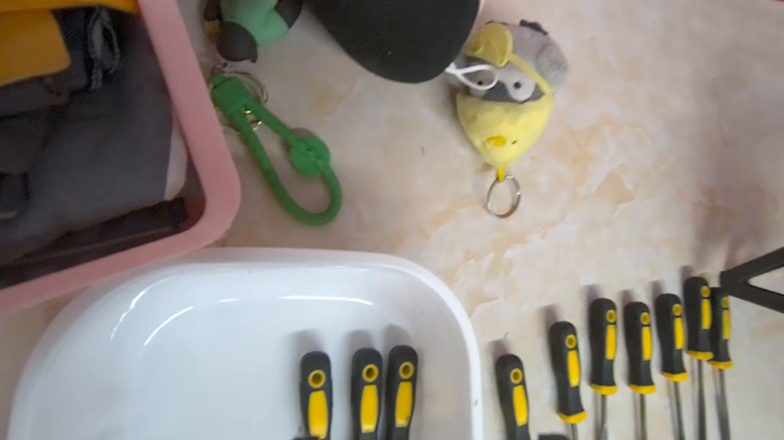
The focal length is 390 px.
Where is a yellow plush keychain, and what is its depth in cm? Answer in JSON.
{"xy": [512, 69], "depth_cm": 23.0}
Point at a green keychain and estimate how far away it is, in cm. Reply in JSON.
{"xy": [236, 101], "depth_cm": 20.9}
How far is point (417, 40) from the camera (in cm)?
18.8
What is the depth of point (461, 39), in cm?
20.4
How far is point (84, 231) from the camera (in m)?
0.14
